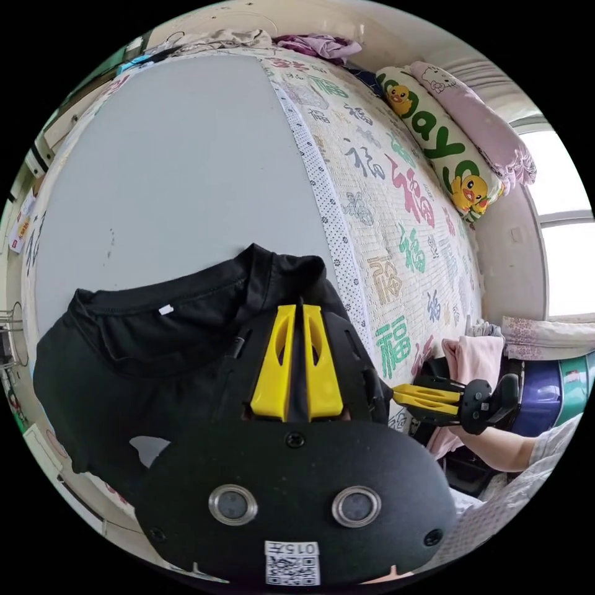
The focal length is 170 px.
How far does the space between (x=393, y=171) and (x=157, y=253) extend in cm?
57.7

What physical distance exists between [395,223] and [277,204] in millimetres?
275

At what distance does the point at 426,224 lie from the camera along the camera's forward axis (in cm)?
40.7

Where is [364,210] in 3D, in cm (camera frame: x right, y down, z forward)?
(12.7, -17.9, 29.6)

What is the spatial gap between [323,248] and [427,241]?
1.248 feet

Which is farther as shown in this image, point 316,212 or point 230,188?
point 316,212

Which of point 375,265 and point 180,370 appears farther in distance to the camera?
point 375,265

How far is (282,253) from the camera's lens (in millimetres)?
214

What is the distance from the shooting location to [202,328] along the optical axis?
0.167 m

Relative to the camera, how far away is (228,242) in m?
0.188

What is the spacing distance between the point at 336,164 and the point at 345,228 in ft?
0.501

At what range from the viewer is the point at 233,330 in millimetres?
176

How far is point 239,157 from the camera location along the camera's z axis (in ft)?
0.635

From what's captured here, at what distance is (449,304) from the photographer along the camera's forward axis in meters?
0.444

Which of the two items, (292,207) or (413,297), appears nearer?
(292,207)

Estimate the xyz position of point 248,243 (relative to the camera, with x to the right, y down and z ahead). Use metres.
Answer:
(-0.061, -0.071, 0.197)

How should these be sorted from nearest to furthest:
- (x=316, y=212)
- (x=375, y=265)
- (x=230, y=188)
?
(x=230, y=188) → (x=316, y=212) → (x=375, y=265)

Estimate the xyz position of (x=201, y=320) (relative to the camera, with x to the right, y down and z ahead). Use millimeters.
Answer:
(-103, 18, 166)

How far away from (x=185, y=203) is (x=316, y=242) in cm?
18.2

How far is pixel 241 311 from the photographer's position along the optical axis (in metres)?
0.180

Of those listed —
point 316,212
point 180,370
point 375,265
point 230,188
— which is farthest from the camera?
point 375,265

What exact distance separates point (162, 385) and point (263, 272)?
0.175 meters

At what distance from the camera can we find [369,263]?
29.0cm
